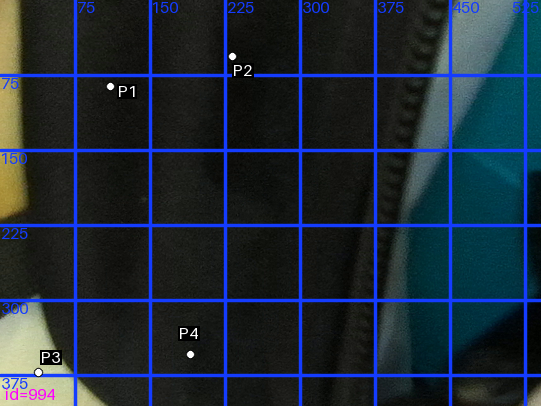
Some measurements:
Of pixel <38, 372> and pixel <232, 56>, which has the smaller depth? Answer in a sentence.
Of pixel <38, 372> and pixel <232, 56>, the shallower in depth is pixel <232, 56>.
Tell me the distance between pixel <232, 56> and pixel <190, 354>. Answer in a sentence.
Going straight from pixel <232, 56> to pixel <190, 354> covers 2.5in.
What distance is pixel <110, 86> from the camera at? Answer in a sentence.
The camera sees pixel <110, 86> at a depth of 6.7in.
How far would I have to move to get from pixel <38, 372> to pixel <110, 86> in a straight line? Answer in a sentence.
Between pixel <38, 372> and pixel <110, 86>, the distance is 3.4in.
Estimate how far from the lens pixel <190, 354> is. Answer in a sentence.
In camera coordinates, pixel <190, 354> has a depth of 7.4in.
